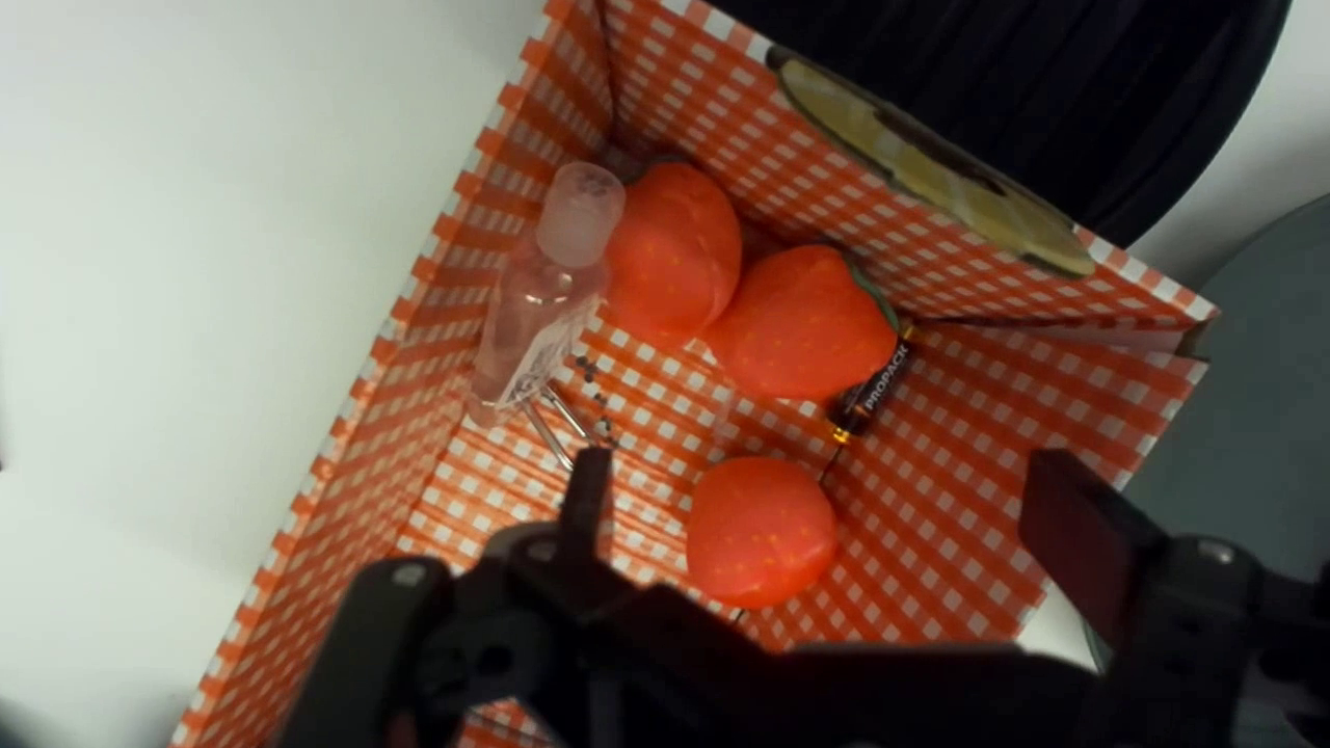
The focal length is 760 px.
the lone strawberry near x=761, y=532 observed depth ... 24.0 centimeters
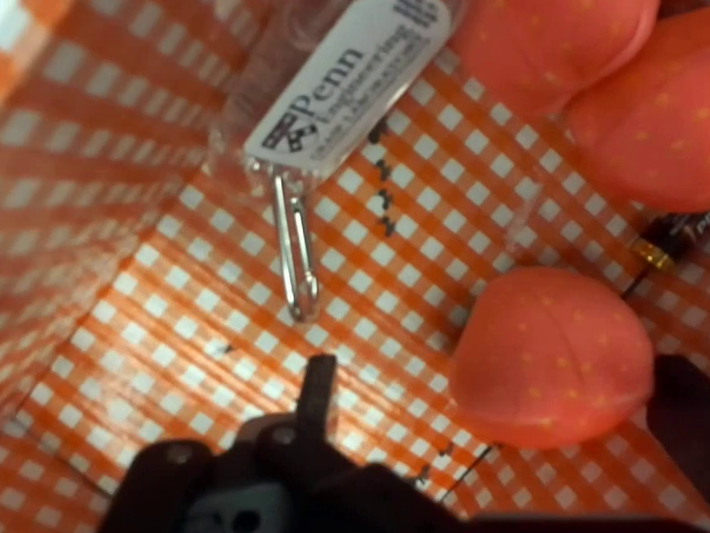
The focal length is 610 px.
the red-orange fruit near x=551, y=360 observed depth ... 14.6 centimeters
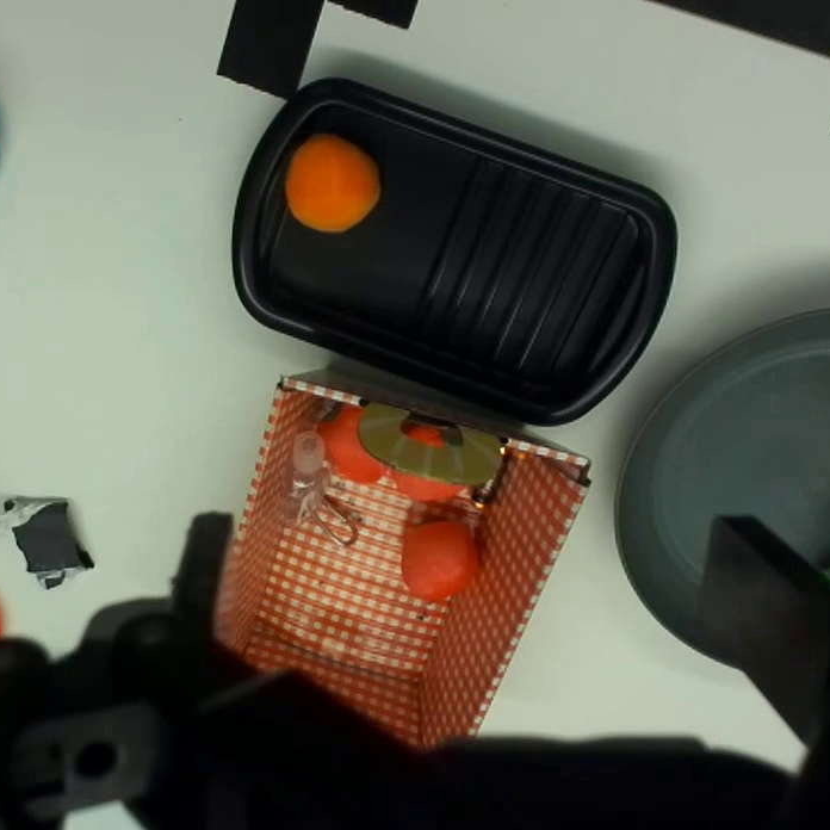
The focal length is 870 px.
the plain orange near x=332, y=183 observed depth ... 50.0 centimeters
